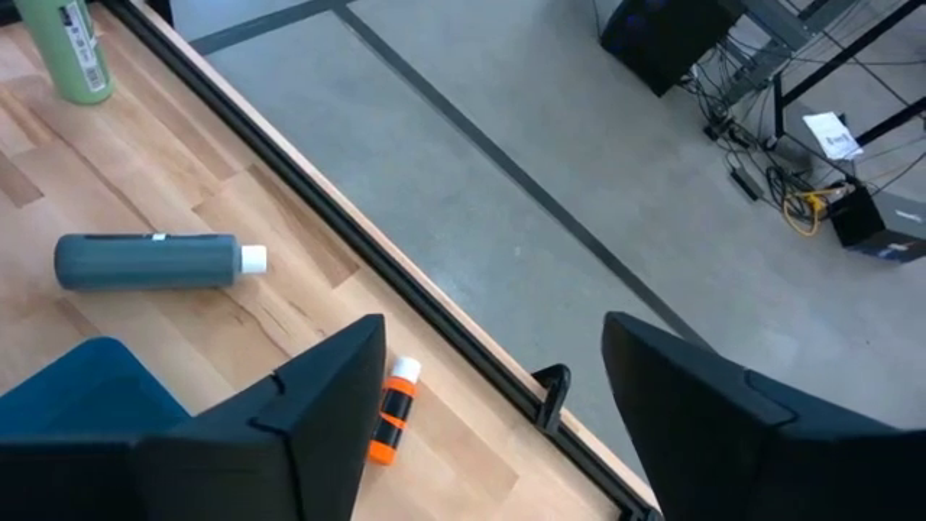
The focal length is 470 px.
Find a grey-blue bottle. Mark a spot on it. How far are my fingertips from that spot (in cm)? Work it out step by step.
Where the fingertips would meet: at (506, 336), depth ≈ 10.9 cm
Grey-blue bottle: at (152, 261), depth ≈ 40.9 cm
Ahead = object depth - fingertip depth = 40.9 - 10.9 = 30.0 cm
Right of the fingertips ≈ -28.0 cm
Down from the fingertips ≈ -1.4 cm
Distance = √(ahead² + right² + down²) = √(30.0² + (-28.0)² + (-1.4)²) = 41.1 cm
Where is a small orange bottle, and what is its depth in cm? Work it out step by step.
Position in the image: (391, 413)
Opposite edges: (380, 463), (409, 357)
Size in pixels = √((409 - 380)² + (463 - 357)²) = 110 px
Actual size ≈ 10.1 cm
Depth = focal length · actual size / size in pixels = 470 · 10.1 / 110 = 43.2 cm
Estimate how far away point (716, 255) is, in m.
2.128
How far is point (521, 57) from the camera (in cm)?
225.8
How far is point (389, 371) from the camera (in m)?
0.487
